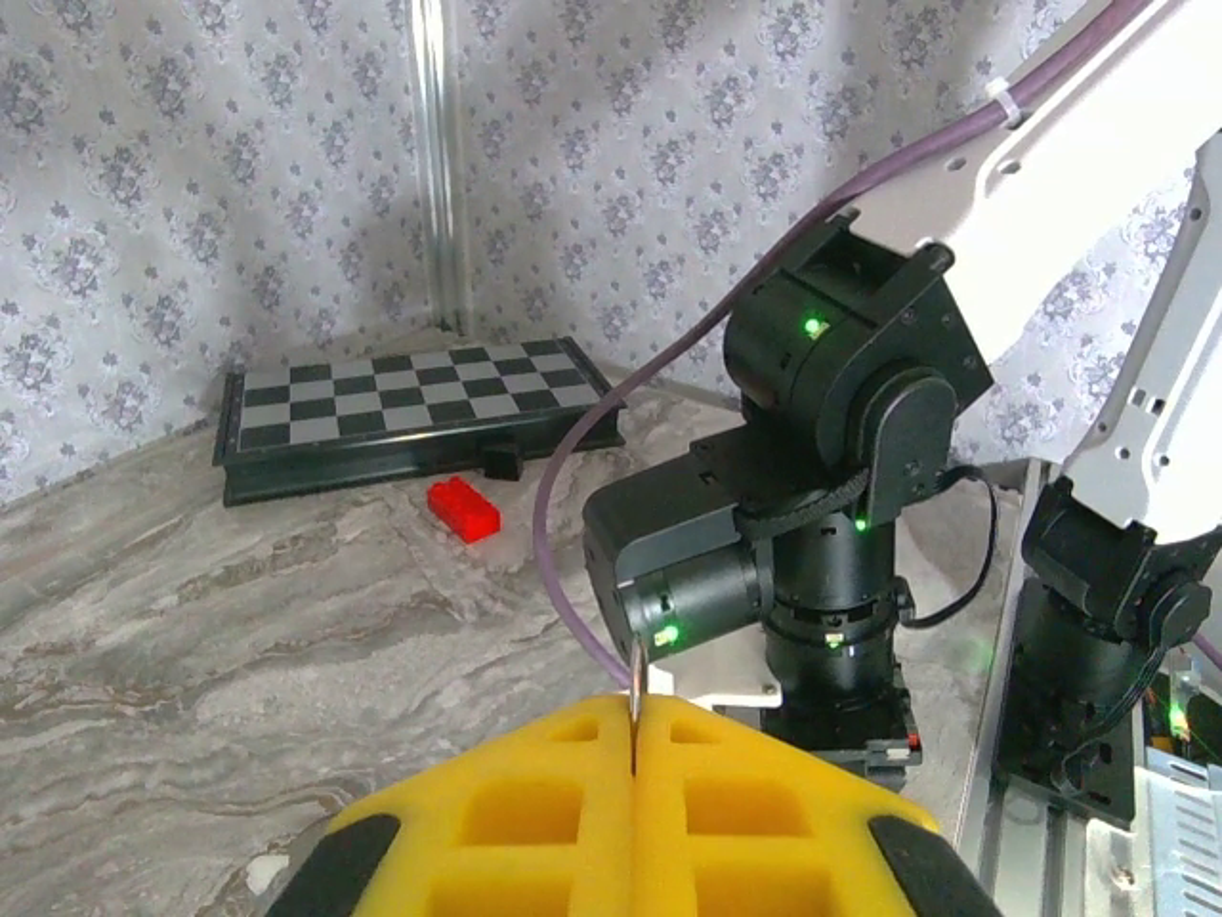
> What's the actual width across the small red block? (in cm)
3.6 cm
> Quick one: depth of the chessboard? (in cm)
64.6 cm
